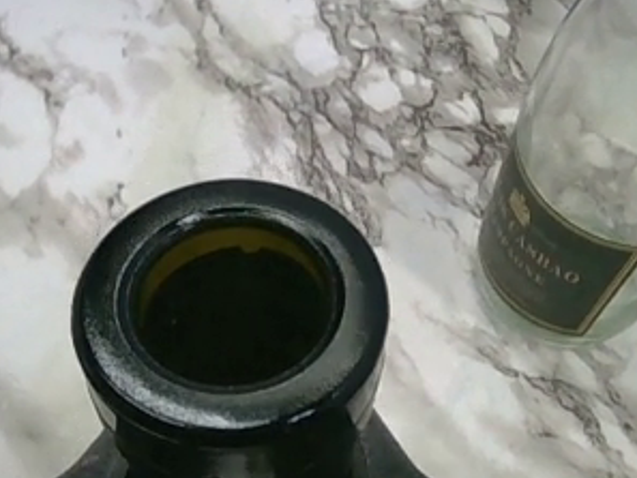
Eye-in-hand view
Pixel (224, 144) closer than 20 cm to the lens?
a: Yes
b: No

b

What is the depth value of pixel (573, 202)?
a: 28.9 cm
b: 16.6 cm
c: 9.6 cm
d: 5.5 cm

a

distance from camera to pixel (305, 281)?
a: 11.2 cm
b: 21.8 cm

a

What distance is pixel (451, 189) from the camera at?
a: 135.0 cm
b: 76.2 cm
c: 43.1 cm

c

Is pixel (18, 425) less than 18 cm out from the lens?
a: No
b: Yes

a

